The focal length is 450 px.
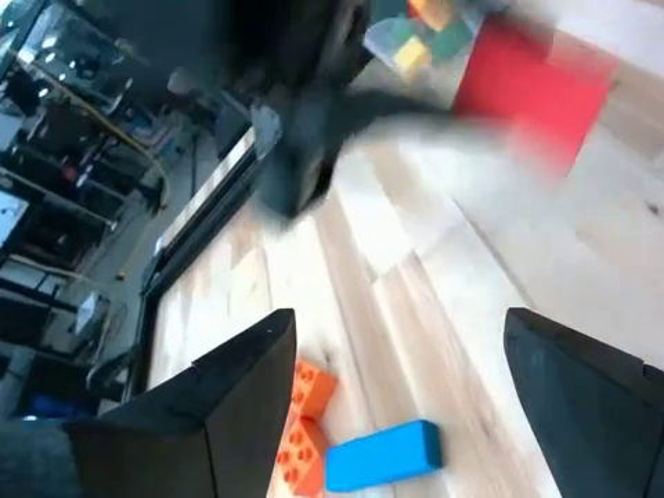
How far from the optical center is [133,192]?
13.770 ft

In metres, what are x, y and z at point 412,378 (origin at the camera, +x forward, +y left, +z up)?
(0.272, -0.050, -0.079)

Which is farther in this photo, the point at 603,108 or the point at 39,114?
the point at 39,114

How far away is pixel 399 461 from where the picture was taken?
0.236 metres

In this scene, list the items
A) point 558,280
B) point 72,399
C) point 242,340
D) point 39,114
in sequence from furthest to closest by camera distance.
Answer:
point 39,114, point 72,399, point 558,280, point 242,340

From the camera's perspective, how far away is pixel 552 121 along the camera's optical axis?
14.0cm

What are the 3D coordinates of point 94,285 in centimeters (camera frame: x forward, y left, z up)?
(425.3, 218.6, -34.0)

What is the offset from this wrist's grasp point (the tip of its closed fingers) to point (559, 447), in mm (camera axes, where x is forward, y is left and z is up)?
(-28, -26, -17)

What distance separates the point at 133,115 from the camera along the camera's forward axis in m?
3.942

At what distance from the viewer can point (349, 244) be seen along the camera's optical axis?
38.9cm

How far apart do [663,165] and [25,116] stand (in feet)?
14.891

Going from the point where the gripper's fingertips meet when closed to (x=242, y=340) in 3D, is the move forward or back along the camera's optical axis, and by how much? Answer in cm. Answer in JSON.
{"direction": "back", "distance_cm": 2.2}

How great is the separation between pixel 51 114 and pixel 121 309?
1.677m

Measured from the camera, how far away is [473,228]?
29.1cm

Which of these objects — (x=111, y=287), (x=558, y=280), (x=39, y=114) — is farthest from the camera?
(x=111, y=287)

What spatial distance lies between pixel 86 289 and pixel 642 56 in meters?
4.628

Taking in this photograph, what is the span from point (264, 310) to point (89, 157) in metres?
4.146

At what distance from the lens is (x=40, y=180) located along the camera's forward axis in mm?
3941

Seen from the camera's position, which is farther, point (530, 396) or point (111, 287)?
point (111, 287)

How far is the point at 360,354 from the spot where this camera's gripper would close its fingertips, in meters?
0.215

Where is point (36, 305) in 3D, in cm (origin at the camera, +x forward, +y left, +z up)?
(383.8, 244.8, -46.7)

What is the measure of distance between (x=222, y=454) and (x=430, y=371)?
218 mm

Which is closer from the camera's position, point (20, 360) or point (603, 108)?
point (603, 108)

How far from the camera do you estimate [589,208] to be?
235mm

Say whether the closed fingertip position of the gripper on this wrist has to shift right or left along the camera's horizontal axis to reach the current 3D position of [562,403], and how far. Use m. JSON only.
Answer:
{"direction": "right", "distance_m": 0.026}

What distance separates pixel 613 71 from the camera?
0.862 ft

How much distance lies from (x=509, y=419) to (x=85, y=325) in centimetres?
408.5
